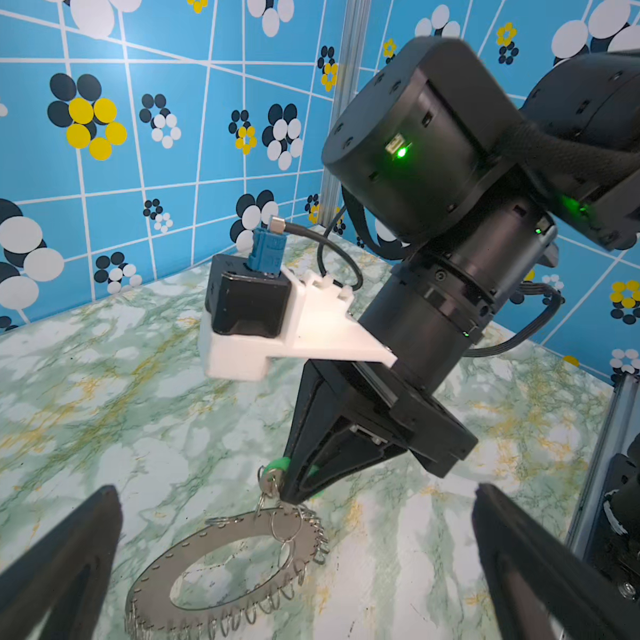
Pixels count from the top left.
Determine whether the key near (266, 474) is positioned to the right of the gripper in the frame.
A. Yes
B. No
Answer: B. No
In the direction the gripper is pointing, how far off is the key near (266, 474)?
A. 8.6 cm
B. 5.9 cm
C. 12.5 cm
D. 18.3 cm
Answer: A. 8.6 cm
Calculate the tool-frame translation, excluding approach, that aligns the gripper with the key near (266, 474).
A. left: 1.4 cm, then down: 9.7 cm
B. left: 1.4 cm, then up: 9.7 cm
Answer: A. left: 1.4 cm, then down: 9.7 cm
